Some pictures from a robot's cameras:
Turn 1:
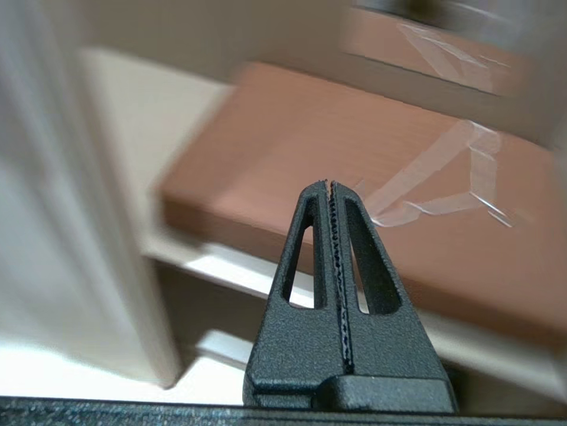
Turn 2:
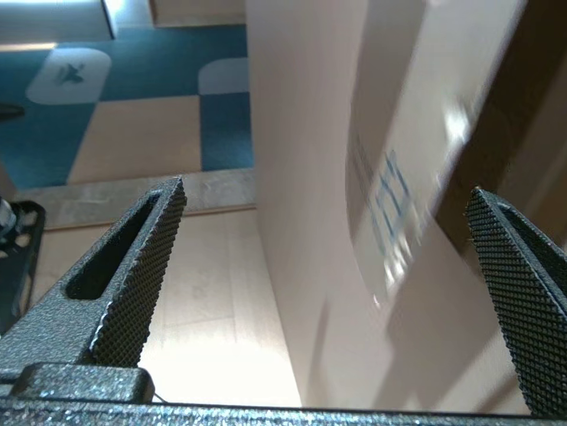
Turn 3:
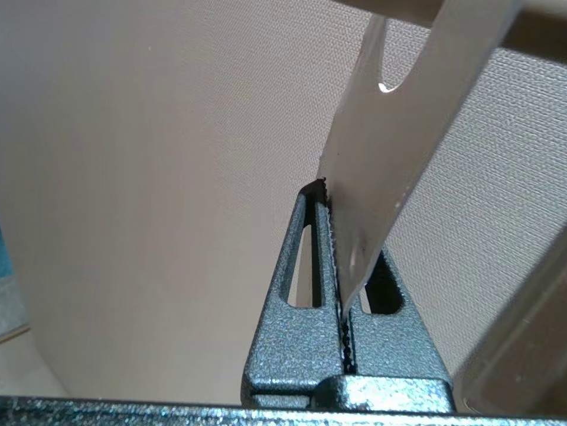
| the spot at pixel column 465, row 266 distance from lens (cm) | 15.8 |
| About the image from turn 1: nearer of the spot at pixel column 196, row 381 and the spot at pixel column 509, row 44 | spot at pixel column 509, row 44 |
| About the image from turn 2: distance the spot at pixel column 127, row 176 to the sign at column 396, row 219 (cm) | 146.9 |
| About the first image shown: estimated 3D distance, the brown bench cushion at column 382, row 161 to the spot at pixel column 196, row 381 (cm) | 65.7 |
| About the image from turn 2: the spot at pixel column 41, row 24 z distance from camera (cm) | 241.3 |
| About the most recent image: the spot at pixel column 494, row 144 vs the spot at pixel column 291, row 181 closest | spot at pixel column 494, row 144 |
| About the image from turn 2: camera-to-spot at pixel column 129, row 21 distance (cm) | 266.2 |
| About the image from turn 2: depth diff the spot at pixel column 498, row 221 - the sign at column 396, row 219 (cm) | -16.9 |
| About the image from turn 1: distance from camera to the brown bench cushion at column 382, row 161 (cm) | 68.1 |
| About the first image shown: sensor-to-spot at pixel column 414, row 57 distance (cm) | 78.3 |
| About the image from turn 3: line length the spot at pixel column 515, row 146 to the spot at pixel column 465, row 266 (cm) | 5.3 |
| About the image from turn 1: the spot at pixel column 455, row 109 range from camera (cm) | 79.9 |
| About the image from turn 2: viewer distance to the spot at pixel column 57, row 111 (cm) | 189.9 |
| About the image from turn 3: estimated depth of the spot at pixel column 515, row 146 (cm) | 13.2 |
